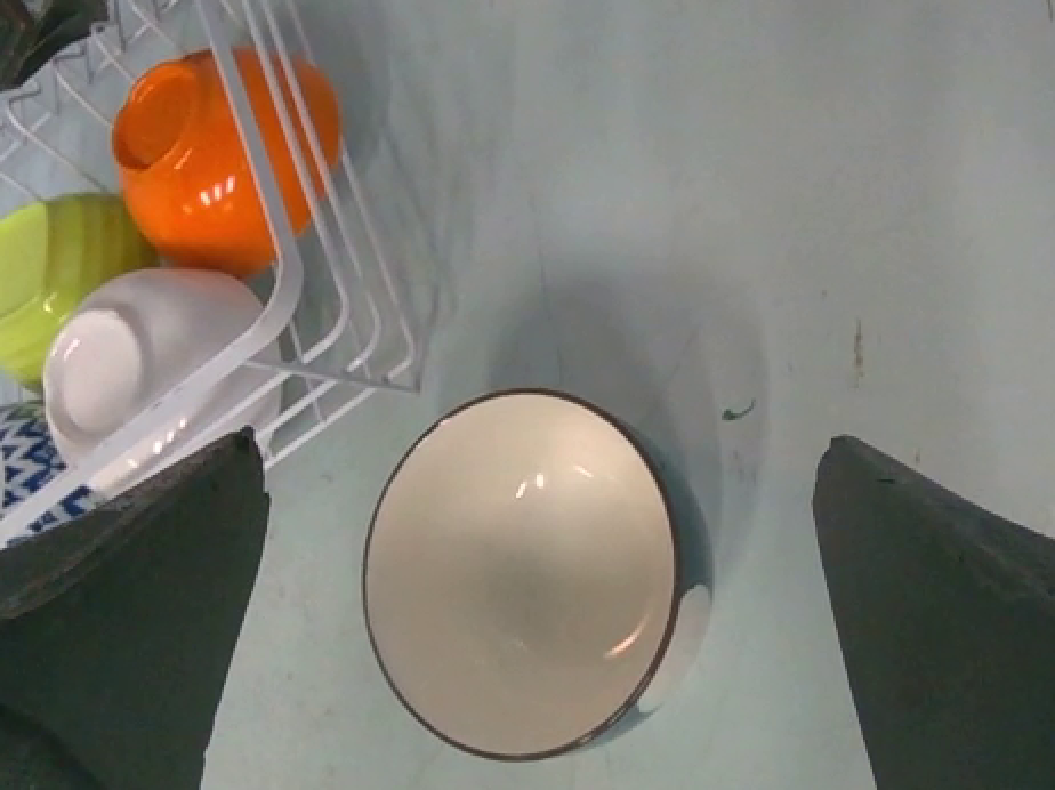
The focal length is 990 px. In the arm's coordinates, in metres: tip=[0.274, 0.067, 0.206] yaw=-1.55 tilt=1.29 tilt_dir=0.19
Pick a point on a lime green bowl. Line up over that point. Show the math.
Lime green bowl: pixel (65, 243)
Where the gripper would land: (860, 587)
Offset right in the picture ≈ -0.335 m
Offset up in the picture ≈ 0.170 m
Picture right, in the arm's axes = (cos(yaw), sin(yaw)) = (cos(-1.55), sin(-1.55)) = (0.021, -1.000)
Picture up, in the arm's axes = (-sin(yaw), cos(yaw)) = (1.000, 0.021)
Move = offset right × picture right + offset up × picture up = -0.335 × (0.021, -1.000) + 0.170 × (1.000, 0.021) = (0.163, 0.339) m
Goal = tip + move = (0.274, 0.067) + (0.163, 0.339) = (0.437, 0.406) m
Distance to move = √(0.163² + 0.339²) = 0.376 m
Lined up before moving (within 0.02 m)? 0.376 ≥ 0.02, so no
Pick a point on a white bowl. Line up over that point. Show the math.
White bowl: pixel (165, 313)
Where the gripper would land: (860, 587)
Offset right in the picture ≈ -0.249 m
Offset up in the picture ≈ 0.115 m
Picture right, in the arm's axes = (cos(yaw), sin(yaw)) = (cos(-1.55), sin(-1.55)) = (0.021, -1.000)
Picture up, in the arm's axes = (-sin(yaw), cos(yaw)) = (1.000, 0.021)
Move = offset right × picture right + offset up × picture up = -0.249 × (0.021, -1.000) + 0.115 × (1.000, 0.021) = (0.110, 0.251) m
Goal = tip + move = (0.274, 0.067) + (0.110, 0.251) = (0.384, 0.318) m
Distance to move = √(0.110² + 0.251²) = 0.274 m
Lined up before moving (within 0.02 m)? 0.274 ≥ 0.02, so no
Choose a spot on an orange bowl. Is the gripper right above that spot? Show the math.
Orange bowl: pixel (192, 197)
Where the gripper would land: (860, 587)
Offset right in the picture ≈ -0.247 m
Offset up in the picture ≈ 0.171 m
Picture right, in the arm's axes = (cos(yaw), sin(yaw)) = (cos(-1.55), sin(-1.55)) = (0.021, -1.000)
Picture up, in the arm's axes = (-sin(yaw), cos(yaw)) = (1.000, 0.021)
Move = offset right × picture right + offset up × picture up = -0.247 × (0.021, -1.000) + 0.171 × (1.000, 0.021) = (0.166, 0.251) m
Goal = tip + move = (0.274, 0.067) + (0.166, 0.251) = (0.440, 0.318) m
Distance to move = √(0.166² + 0.251²) = 0.301 m
Lined up (within 0.02 m)? 0.301 ≥ 0.02, so no
